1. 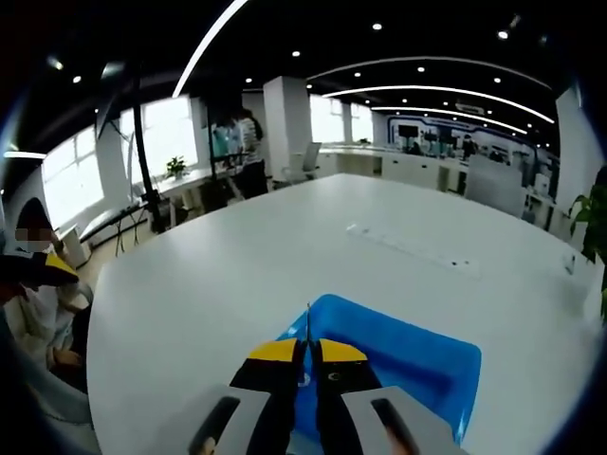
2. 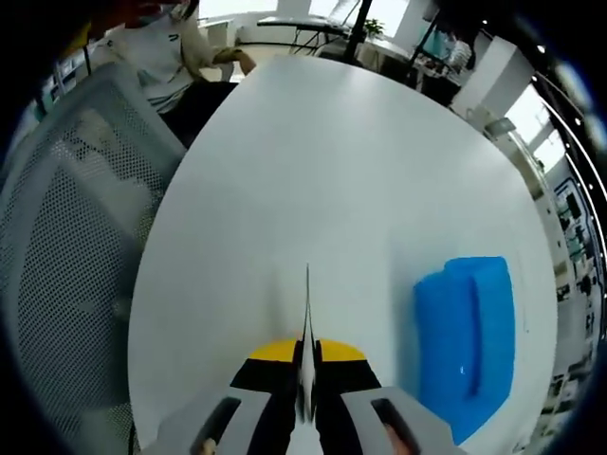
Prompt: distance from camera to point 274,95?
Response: 24.5 cm

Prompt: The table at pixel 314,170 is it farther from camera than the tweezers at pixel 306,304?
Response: yes

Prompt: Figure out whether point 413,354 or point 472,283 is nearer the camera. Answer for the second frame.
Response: point 413,354

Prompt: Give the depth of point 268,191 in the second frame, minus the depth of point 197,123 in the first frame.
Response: -290.7 cm

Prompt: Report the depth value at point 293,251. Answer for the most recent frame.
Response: 15.5 cm

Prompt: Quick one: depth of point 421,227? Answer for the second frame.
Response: 19.0 cm

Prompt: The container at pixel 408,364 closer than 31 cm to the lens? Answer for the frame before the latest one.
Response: yes

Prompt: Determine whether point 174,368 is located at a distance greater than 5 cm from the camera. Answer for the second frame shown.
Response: yes

